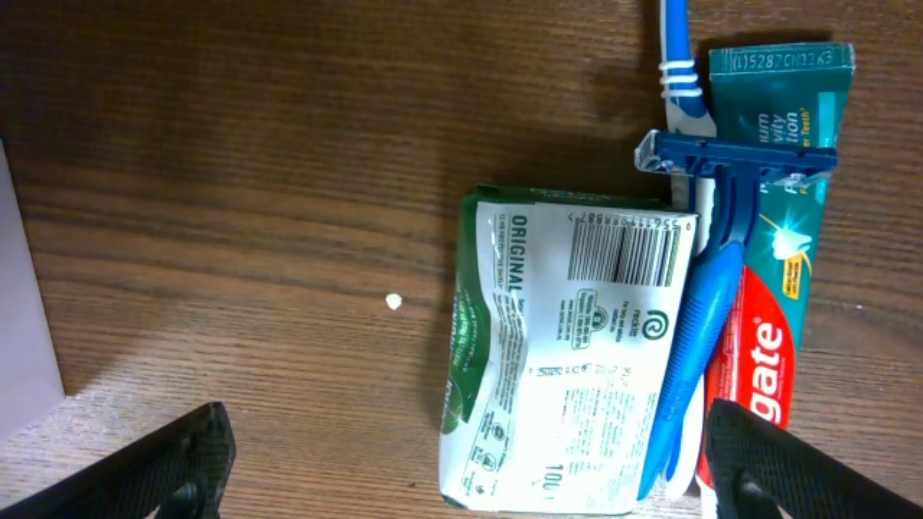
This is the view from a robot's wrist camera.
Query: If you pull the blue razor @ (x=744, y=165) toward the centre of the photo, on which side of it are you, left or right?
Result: Left.
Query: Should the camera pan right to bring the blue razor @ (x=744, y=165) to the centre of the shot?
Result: Yes.
